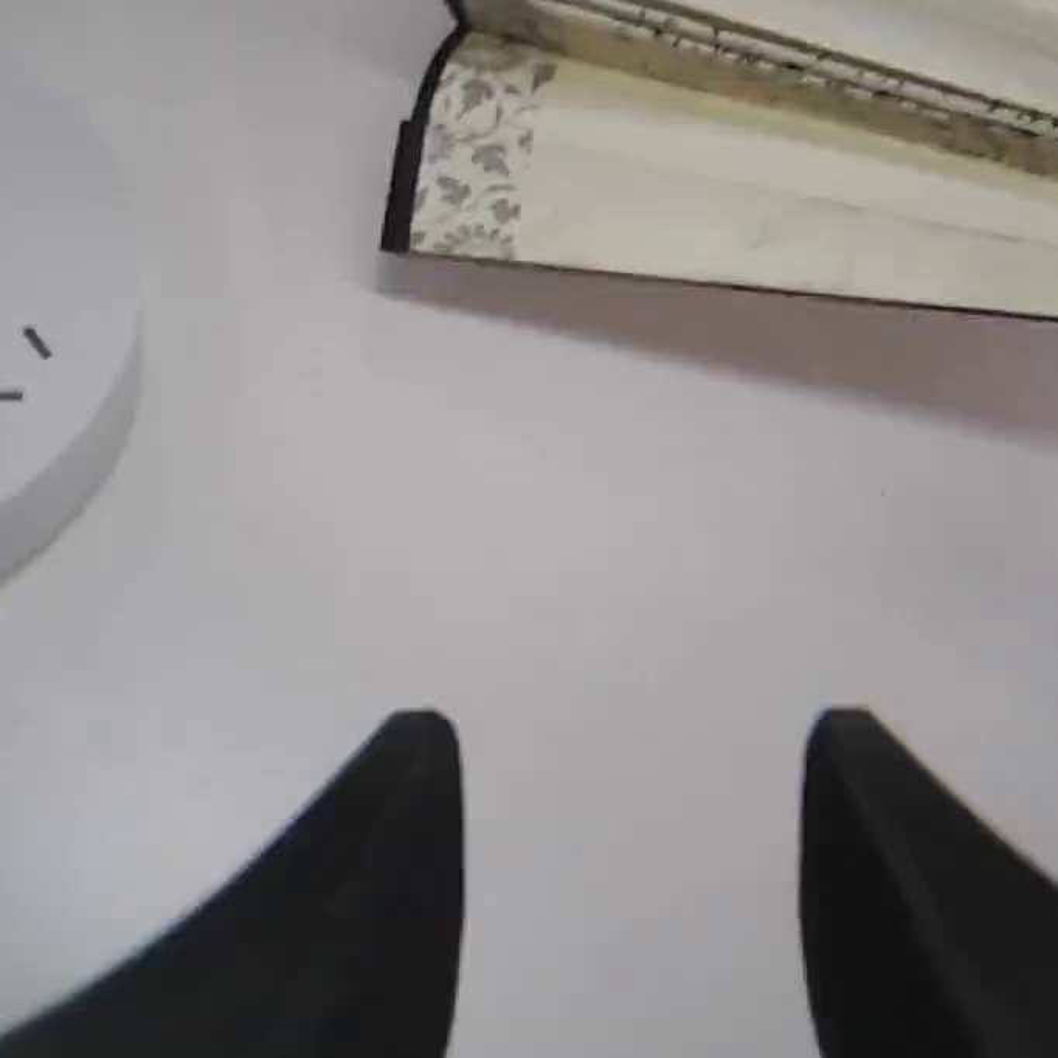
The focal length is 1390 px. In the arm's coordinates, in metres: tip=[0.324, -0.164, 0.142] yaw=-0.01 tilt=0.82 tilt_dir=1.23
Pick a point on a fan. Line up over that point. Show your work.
Fan: pixel (849, 203)
Going straight down, the gripper lands at: (332, 970)
Offset right in the image ≈ 0.087 m
Offset up in the image ≈ 0.149 m
Image right, in the arm's axes = (cos(yaw), sin(yaw)) = (cos(-0.01), sin(-0.01)) = (1.000, -0.010)
Image up, in the arm's axes = (-sin(yaw), cos(yaw)) = (0.010, 1.000)
Move = offset right · image right + offset up · image up = 0.087 · (1.000, -0.010) + 0.149 · (0.010, 1.000) = (0.088, 0.148) m
Goal = tip + move = (0.324, -0.164) + (0.088, 0.148) = (0.412, -0.016) m
Distance to move = √(0.088² + 0.148²) = 0.172 m
Lined up before moving (within 0.02 m)? 0.172 ≥ 0.02, so no
